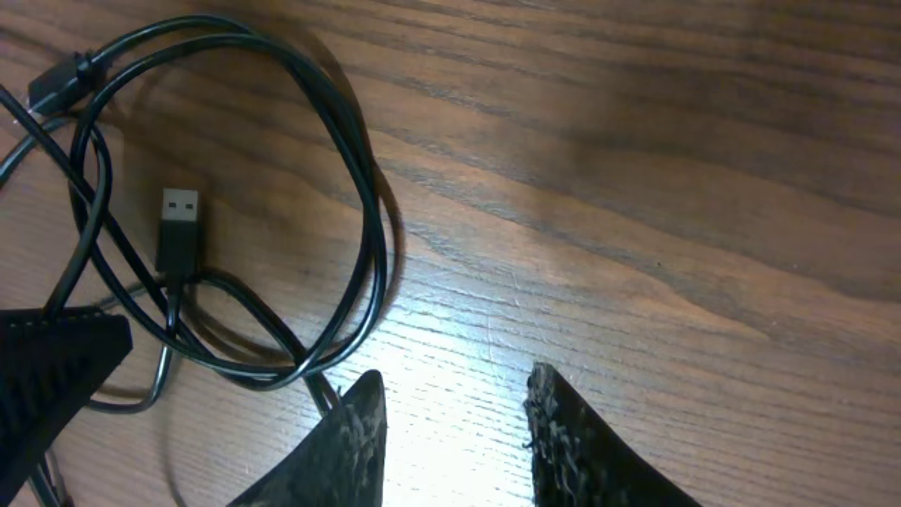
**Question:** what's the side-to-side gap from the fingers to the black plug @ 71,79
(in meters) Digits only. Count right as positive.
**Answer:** -0.153

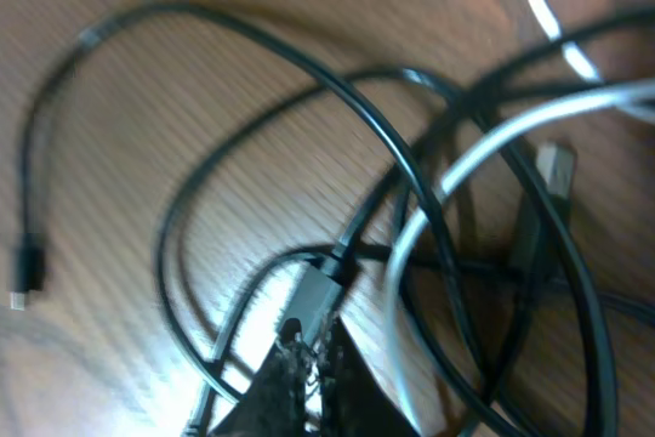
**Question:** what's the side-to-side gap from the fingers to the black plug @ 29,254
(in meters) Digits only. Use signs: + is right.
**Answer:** -0.119

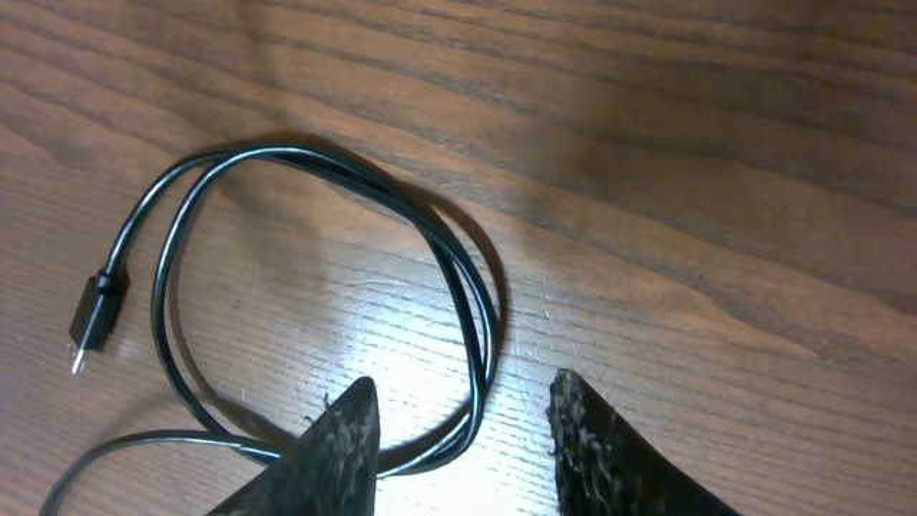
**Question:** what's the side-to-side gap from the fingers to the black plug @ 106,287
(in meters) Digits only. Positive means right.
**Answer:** -0.141

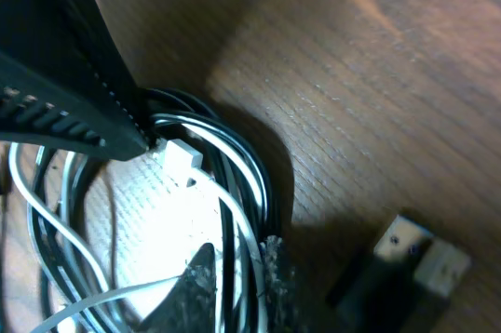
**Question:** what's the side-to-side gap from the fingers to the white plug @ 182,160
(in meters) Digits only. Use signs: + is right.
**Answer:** -0.017

